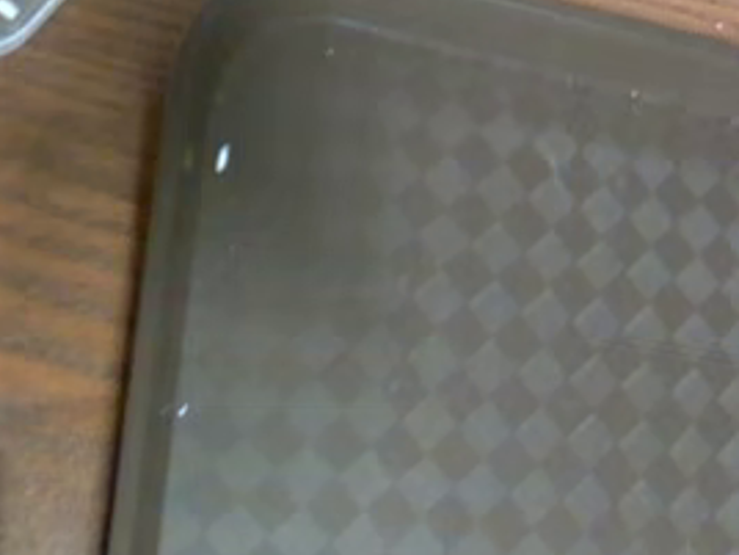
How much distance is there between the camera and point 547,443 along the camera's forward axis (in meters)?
0.28

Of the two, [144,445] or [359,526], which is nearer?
[144,445]

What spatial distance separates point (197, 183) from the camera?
0.24 m

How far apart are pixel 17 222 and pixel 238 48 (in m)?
0.08

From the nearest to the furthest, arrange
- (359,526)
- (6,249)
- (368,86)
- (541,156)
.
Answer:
1. (6,249)
2. (359,526)
3. (368,86)
4. (541,156)

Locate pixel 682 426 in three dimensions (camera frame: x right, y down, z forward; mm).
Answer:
(95, 46, 296)

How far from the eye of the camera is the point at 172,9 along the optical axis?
249mm

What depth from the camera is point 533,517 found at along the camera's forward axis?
270 millimetres

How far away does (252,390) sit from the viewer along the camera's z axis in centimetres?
24.1

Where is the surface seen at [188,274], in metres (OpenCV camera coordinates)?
(-0.049, -0.001, 0.238)

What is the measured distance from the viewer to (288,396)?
24.5cm

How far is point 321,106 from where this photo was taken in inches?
10.32

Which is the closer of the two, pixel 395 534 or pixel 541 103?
pixel 395 534

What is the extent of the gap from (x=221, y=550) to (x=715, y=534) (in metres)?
0.16

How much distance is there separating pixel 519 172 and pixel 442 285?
0.148 feet

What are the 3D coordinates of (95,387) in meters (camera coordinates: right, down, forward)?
(-0.072, 0.029, 0.226)

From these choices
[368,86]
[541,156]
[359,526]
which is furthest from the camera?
[541,156]

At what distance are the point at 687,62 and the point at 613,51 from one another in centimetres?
2.9

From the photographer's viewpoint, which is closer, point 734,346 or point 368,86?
point 368,86

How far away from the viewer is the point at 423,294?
0.27 metres

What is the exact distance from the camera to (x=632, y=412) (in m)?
0.29

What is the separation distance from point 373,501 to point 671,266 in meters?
0.12

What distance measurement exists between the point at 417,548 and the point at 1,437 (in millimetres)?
118
